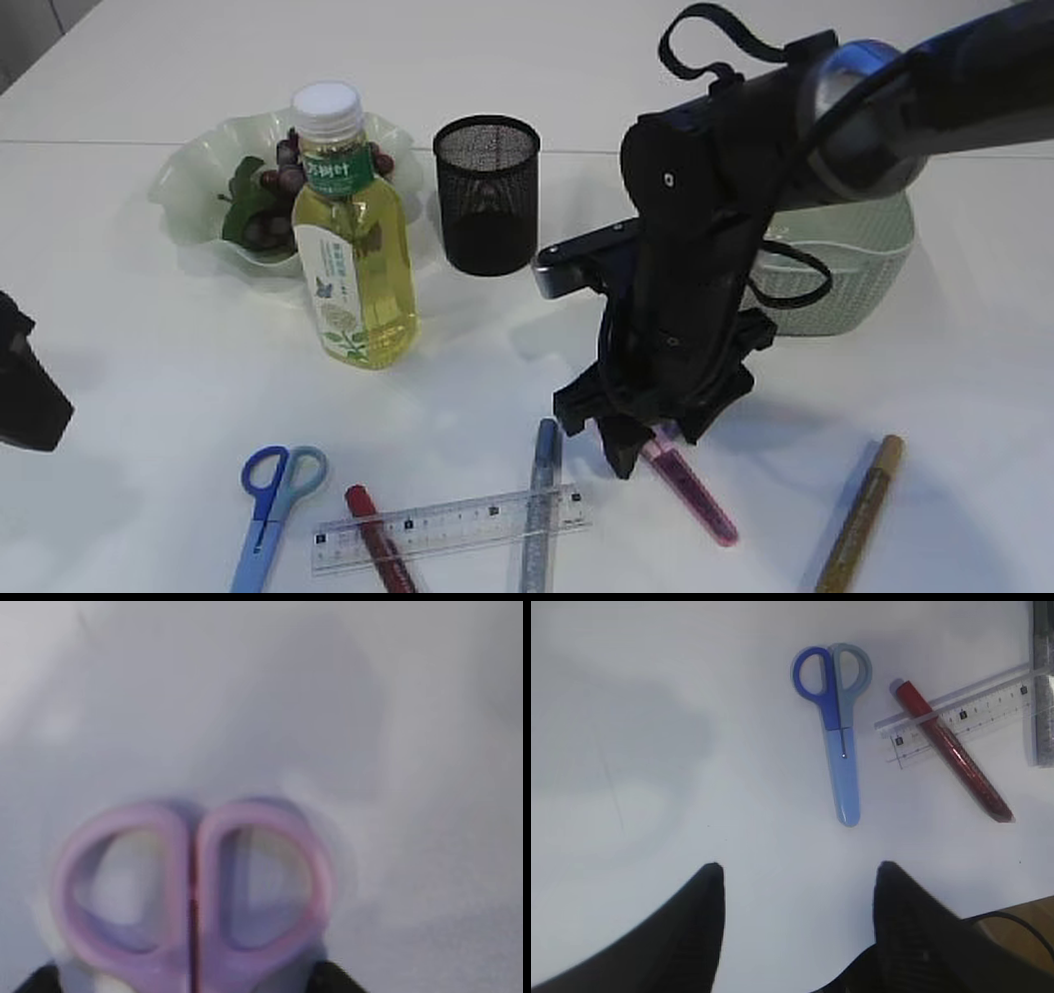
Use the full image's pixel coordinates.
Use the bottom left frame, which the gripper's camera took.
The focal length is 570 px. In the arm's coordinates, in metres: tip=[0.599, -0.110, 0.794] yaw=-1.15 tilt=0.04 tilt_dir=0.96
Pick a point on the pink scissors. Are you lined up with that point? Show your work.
Pink scissors: at (194, 941)
Going straight down, the gripper lands at: (180, 979)
Offset right in the picture ≈ 0.003 m
Offset up in the picture ≈ 0.012 m
Picture right, in the arm's axes = (cos(yaw), sin(yaw)) = (cos(-1.15), sin(-1.15)) = (0.408, -0.913)
Picture up, in the arm's axes = (-sin(yaw), cos(yaw)) = (0.913, 0.408)
Move = offset right × picture right + offset up × picture up = 0.003 × (0.408, -0.913) + 0.012 × (0.913, 0.408) = (0.012, 0.002) m
Target = tip + move = (0.599, -0.110) + (0.012, 0.002) = (0.611, -0.108) m
Length of the move = √(0.012² + 0.002²) = 0.012 m
Lined up (within 0.02 m)? 0.012 < 0.02, so yes
